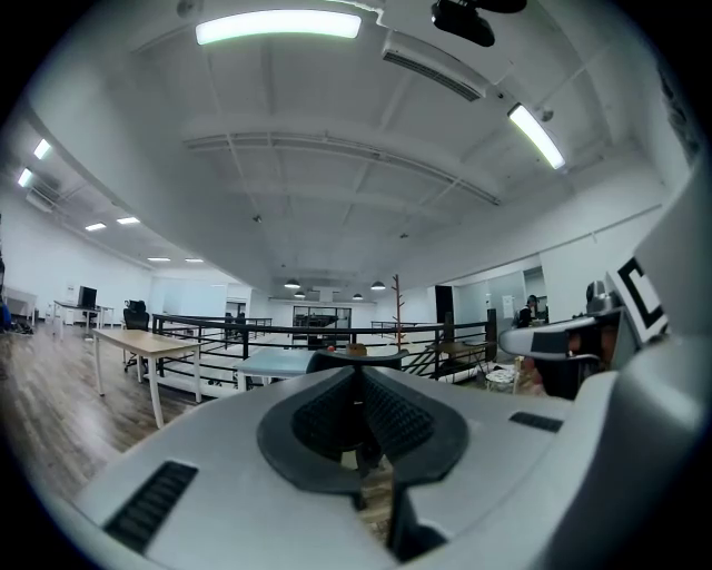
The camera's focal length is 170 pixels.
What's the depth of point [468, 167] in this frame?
about 223 centimeters
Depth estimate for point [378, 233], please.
about 507 centimeters
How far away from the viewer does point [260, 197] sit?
about 332 centimeters
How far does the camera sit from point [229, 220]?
about 338 centimeters
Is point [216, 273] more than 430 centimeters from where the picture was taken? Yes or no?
yes
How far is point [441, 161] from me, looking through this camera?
about 220 centimeters
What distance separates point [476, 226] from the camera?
about 362 centimeters
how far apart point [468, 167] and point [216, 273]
about 890 centimeters
